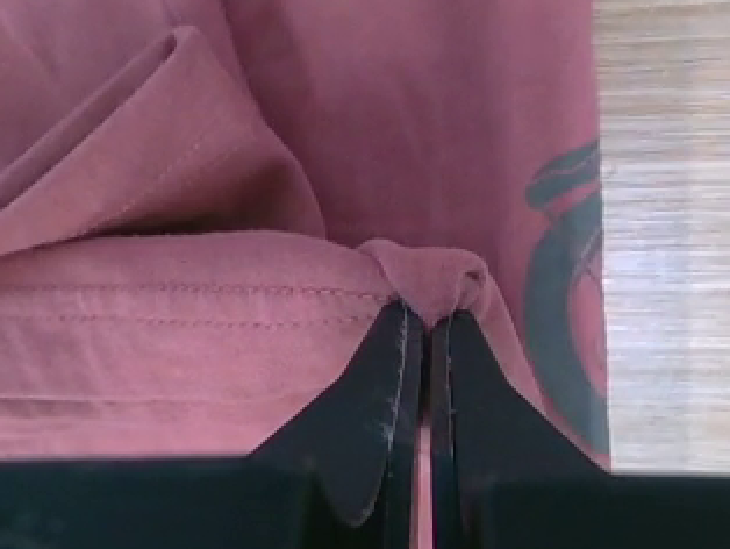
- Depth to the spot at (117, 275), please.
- 17.5 cm
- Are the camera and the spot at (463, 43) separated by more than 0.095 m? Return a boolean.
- True
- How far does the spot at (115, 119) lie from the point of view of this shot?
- 16.8 cm
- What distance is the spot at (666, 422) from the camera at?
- 23.1 cm
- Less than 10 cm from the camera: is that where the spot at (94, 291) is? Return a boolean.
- False
